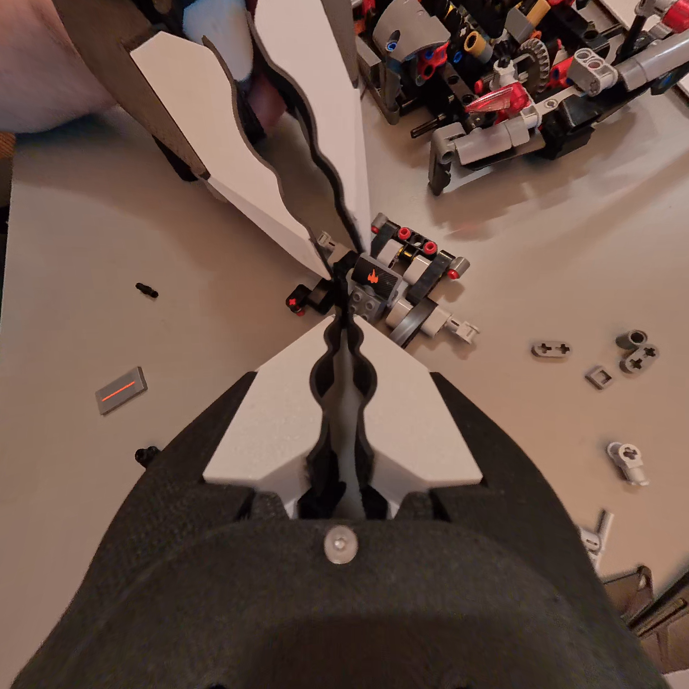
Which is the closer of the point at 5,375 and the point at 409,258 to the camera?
the point at 409,258

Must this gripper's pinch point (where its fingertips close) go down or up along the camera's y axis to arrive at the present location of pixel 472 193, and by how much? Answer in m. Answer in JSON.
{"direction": "up", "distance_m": 0.072}

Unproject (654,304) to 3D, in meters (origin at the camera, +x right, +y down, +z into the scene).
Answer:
(0.144, -0.018, 0.134)

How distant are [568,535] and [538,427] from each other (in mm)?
90

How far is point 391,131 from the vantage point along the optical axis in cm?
19.0

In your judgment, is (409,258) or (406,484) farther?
(409,258)

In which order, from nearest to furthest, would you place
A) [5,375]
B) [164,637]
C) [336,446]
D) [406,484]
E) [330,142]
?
[164,637] < [406,484] < [330,142] < [336,446] < [5,375]

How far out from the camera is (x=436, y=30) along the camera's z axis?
0.14 metres

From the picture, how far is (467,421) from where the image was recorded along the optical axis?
78 millimetres

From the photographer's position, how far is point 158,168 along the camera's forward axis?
22.5cm

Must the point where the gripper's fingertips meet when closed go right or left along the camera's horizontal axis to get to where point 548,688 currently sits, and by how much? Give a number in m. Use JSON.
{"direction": "right", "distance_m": 0.025}

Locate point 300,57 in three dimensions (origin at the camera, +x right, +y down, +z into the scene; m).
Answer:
(-0.016, -0.105, 0.105)

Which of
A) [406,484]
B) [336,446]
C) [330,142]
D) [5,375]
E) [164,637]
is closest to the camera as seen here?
[164,637]

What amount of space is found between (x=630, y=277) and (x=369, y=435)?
15.7 centimetres

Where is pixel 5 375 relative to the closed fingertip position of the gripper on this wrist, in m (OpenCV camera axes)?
(-0.239, 0.037, 0.051)

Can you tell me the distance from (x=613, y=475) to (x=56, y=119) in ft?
1.38

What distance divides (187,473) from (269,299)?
0.416 ft

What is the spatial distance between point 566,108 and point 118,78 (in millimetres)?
183

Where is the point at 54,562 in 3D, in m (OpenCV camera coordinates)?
(-0.162, 0.122, 0.162)

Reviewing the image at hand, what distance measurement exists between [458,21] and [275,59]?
0.12 meters

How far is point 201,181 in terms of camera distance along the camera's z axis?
213 mm

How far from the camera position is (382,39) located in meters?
0.16

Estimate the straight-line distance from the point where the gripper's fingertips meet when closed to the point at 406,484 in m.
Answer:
0.10

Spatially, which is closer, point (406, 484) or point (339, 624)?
point (339, 624)

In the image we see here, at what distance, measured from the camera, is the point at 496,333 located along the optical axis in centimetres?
14.6

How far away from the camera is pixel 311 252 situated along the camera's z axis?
132 millimetres

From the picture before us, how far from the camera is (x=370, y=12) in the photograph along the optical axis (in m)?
0.20
